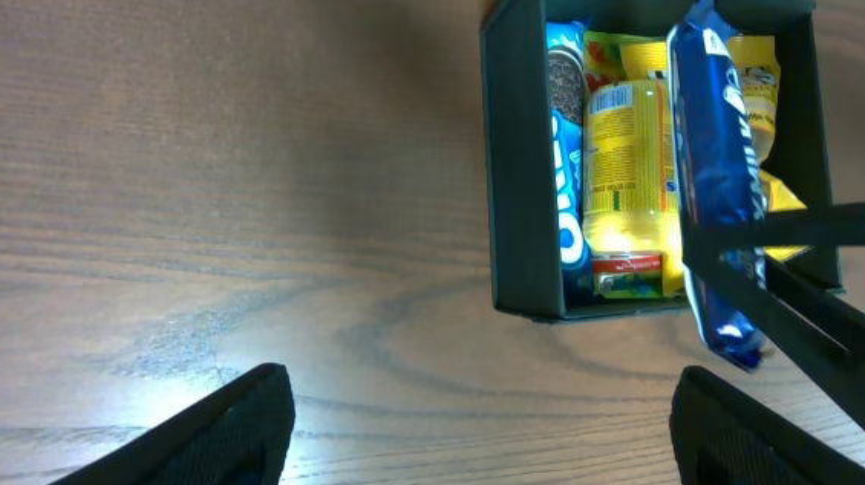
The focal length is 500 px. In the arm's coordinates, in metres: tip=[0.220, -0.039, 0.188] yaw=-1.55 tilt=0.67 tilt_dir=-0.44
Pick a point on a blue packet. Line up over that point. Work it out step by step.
Blue packet: at (564, 32)
Going straight down, the gripper lands at: (359, 318)
Gap right in the image ~ 0.104 m
Gap up in the image ~ 0.166 m
Image right, in the arm's axes = (cos(yaw), sin(yaw)) = (cos(-1.55), sin(-1.55)) = (0.021, -1.000)
Image up, in the arm's axes = (-sin(yaw), cos(yaw)) = (1.000, 0.021)
Move = gap right * image right + gap up * image up = 0.104 * (0.021, -1.000) + 0.166 * (1.000, 0.021) = (0.168, -0.101) m
Target = tip + move = (0.220, -0.039) + (0.168, -0.101) = (0.388, -0.140) m
Length of the move = sqrt(0.168**2 + (-0.101)**2) = 0.196 m
Lined up to begin with (within 0.02 m)? 0.196 >= 0.02, so no
